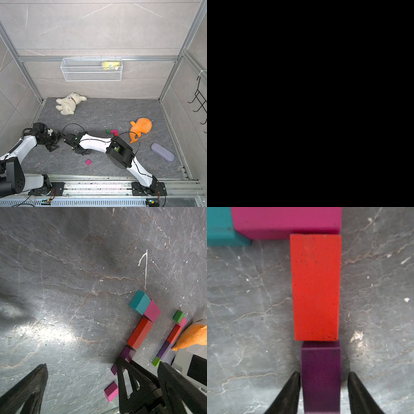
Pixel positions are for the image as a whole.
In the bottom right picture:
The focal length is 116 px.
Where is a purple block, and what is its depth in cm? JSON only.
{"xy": [321, 360], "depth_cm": 7.7}
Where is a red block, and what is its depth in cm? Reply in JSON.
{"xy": [315, 287], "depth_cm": 7.0}
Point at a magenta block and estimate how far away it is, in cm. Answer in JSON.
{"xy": [286, 220], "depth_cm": 6.3}
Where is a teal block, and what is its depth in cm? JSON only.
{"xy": [207, 224], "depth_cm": 6.4}
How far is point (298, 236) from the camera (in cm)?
6.4
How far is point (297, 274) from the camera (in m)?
0.068
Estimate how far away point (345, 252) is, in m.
0.080
